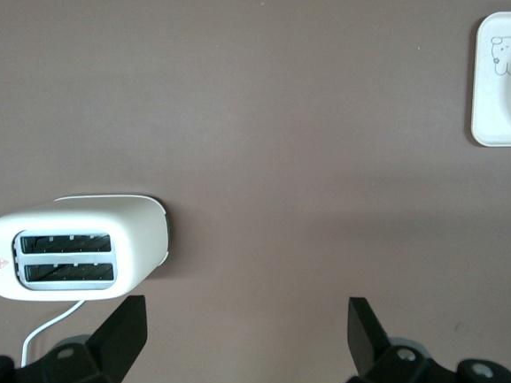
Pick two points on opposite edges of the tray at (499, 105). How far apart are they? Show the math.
Physical size: about 22.2 cm
Edges: (510, 12), (510, 146)
Size in pixels = 146 - 12 = 134 px
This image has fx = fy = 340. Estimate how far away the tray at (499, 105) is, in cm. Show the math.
Distance from the camera = focal length * physical size / size in pixels = 340 * 22.2 / 134 = 56.3 cm
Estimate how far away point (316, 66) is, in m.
0.592
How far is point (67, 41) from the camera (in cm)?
59.6
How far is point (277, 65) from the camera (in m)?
0.593
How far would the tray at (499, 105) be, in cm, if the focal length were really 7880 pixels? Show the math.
Distance from the camera = focal length * physical size / size in pixels = 7880 * 22.2 / 134 = 1305.5 cm
